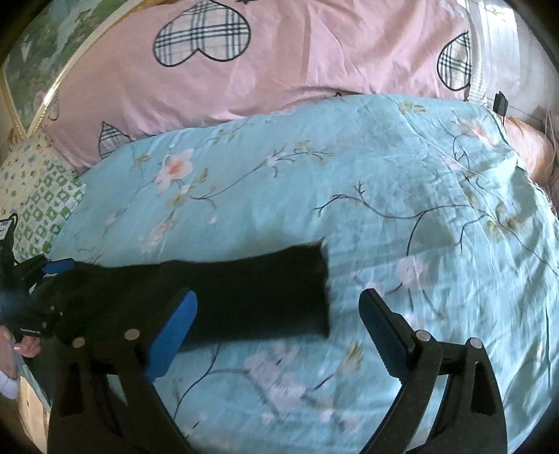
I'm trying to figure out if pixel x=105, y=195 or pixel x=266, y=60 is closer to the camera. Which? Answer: pixel x=266, y=60
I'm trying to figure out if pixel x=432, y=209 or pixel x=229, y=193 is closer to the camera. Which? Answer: pixel x=432, y=209
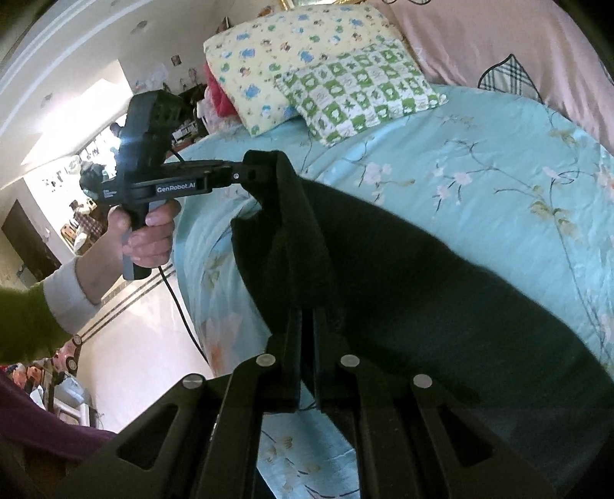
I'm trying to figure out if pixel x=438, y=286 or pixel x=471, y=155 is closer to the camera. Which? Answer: pixel x=438, y=286
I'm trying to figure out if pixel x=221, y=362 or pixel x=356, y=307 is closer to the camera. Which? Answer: pixel x=356, y=307
